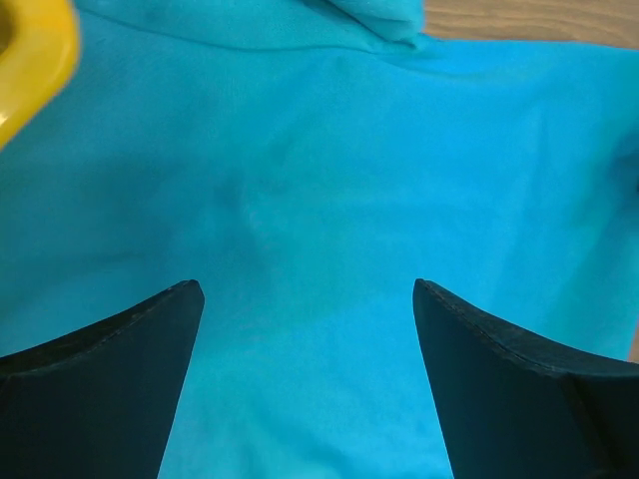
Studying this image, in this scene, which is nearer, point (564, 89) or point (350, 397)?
point (350, 397)

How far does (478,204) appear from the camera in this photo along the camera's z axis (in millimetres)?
261

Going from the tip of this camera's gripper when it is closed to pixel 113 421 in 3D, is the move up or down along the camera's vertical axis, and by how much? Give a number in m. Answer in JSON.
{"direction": "down", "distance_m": 0.024}

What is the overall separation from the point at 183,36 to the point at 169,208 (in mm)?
69

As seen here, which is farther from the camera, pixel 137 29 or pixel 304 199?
pixel 304 199

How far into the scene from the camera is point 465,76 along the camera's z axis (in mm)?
228

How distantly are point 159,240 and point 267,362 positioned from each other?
3.48 inches

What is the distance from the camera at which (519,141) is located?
26.3cm

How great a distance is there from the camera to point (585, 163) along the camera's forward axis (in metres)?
0.307

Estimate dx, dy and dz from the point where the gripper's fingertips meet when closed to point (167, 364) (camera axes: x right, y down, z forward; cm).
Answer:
(-4.2, 2.0, -3.1)

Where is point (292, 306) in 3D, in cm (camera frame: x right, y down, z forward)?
(-1.6, 3.3, 21.1)

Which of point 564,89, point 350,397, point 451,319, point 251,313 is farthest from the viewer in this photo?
point 564,89

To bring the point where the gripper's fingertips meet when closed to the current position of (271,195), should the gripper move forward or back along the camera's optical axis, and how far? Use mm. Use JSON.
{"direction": "forward", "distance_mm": 39}

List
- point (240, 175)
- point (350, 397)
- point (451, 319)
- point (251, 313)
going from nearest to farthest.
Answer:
point (451, 319)
point (240, 175)
point (251, 313)
point (350, 397)

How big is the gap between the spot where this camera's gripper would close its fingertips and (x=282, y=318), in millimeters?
67

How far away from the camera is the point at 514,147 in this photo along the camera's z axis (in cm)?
26.3

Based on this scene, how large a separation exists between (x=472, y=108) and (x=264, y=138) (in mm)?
135

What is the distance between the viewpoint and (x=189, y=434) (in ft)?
0.650

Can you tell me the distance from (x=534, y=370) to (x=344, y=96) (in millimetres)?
158

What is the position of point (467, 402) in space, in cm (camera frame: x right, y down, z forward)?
(3.7, 4.0, 9.8)

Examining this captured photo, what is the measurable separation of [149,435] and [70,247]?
3.44 inches

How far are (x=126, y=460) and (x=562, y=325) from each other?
360 mm

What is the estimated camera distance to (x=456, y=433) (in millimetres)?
107

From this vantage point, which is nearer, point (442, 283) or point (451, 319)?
point (451, 319)

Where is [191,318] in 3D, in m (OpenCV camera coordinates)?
(-0.047, 0.027, 0.141)

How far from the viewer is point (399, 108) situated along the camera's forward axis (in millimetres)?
210

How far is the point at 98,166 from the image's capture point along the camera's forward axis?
0.494 feet
